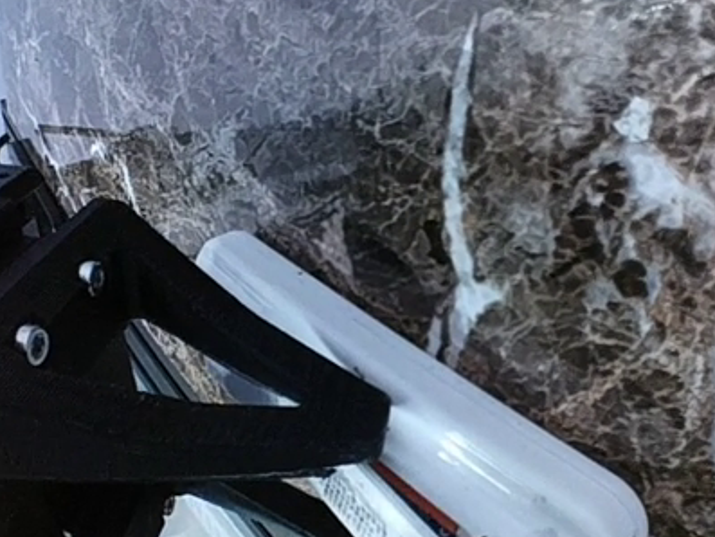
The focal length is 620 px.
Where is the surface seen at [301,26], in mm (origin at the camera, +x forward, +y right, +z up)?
(125, -13, 52)

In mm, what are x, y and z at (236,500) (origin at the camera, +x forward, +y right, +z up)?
(149, -32, -59)

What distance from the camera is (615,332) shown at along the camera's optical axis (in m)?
0.09

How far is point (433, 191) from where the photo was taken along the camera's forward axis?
10.9cm

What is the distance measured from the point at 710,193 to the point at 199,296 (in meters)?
0.09

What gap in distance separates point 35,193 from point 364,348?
8.2cm

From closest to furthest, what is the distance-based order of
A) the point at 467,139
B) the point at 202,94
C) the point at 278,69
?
the point at 467,139, the point at 278,69, the point at 202,94

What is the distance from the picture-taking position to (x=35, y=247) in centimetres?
10.9

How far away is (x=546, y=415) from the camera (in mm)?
103

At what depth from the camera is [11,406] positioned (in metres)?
0.08

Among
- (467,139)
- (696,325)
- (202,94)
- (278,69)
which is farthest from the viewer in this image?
(202,94)

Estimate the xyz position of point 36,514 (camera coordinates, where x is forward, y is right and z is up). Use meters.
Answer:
(0.118, -0.073, -0.054)

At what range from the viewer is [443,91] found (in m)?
0.10

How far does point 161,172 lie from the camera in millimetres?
218

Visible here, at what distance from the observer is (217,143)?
0.572ft

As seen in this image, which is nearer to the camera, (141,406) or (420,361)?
(141,406)

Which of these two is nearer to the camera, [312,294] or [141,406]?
[141,406]

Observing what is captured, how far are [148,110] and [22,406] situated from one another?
0.501 feet

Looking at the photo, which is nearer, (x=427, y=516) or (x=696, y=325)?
(x=696, y=325)

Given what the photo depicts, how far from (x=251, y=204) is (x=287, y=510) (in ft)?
0.27

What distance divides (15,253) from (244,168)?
2.69 inches

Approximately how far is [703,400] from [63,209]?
429 mm

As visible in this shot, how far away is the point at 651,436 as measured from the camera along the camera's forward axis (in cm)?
8.6
